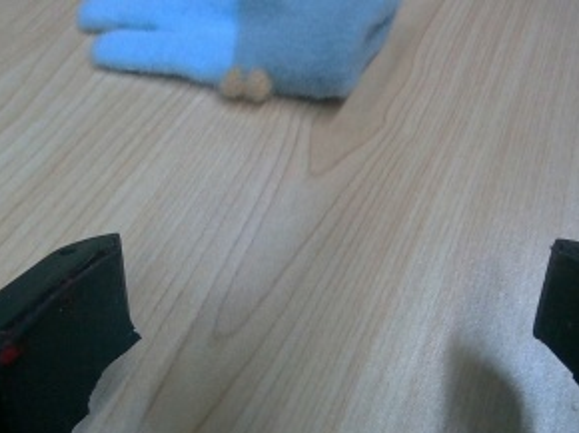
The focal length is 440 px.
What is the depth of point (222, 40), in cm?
15.9
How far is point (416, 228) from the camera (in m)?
0.126
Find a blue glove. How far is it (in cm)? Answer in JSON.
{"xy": [254, 46], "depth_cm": 15.2}
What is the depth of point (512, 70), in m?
0.163
